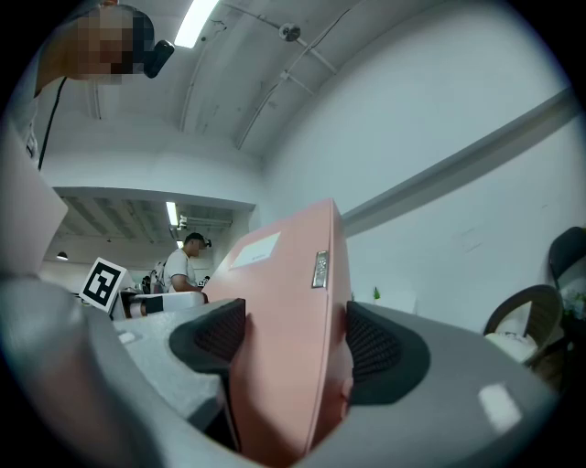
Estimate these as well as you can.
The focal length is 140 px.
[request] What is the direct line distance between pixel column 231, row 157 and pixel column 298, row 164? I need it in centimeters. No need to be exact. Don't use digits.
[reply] One hundred seventeen centimetres.
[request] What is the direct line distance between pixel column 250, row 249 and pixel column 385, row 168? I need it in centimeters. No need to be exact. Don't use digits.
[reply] One hundred three centimetres.
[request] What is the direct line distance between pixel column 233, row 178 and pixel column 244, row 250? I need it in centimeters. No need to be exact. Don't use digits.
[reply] One hundred ninety-seven centimetres.
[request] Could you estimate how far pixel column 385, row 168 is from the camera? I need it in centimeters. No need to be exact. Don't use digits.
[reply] Seventy-nine centimetres.
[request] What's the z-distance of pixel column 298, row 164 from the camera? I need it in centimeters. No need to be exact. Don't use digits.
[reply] One hundred fifty-one centimetres.
